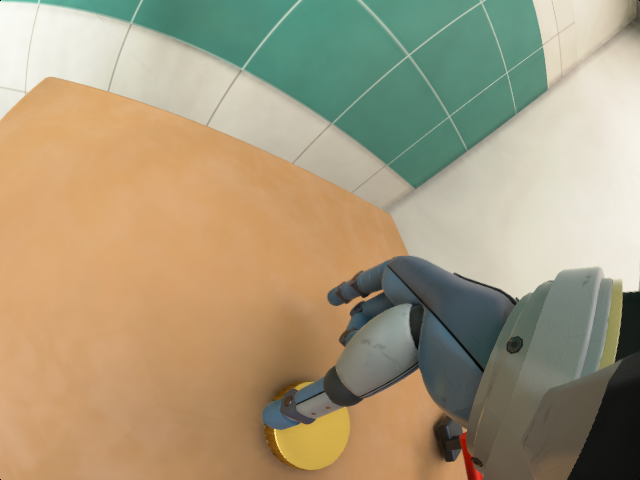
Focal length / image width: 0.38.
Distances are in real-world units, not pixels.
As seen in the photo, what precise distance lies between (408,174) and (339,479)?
0.972 metres

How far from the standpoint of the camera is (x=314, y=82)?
1.686 ft

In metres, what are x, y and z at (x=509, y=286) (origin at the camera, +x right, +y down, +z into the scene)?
(0.663, 0.163, 0.649)

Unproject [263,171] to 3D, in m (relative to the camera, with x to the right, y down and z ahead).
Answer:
(-0.072, -0.087, 0.293)

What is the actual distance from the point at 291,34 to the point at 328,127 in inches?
11.89

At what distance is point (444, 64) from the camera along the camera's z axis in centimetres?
49.7

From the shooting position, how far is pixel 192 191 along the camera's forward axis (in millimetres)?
200

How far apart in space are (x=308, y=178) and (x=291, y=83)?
325mm

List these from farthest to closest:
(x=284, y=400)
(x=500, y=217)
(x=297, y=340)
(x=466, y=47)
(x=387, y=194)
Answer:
1. (x=387, y=194)
2. (x=500, y=217)
3. (x=466, y=47)
4. (x=297, y=340)
5. (x=284, y=400)

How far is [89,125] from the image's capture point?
0.447 feet

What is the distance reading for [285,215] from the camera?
0.912 feet

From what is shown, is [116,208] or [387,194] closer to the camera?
[116,208]

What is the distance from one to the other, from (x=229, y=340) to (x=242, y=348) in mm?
12

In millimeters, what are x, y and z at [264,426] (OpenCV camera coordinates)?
(-40, 133, 133)

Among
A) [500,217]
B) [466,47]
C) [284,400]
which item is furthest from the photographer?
[500,217]

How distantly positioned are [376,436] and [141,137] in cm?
38.8

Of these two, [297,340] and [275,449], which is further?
[297,340]

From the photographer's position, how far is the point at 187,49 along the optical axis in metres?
0.353

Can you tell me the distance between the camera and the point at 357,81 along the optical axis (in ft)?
1.741

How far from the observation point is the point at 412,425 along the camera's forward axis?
227 millimetres

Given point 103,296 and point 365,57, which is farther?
point 365,57

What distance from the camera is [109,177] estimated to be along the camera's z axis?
140 millimetres

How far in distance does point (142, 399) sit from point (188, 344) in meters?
0.051
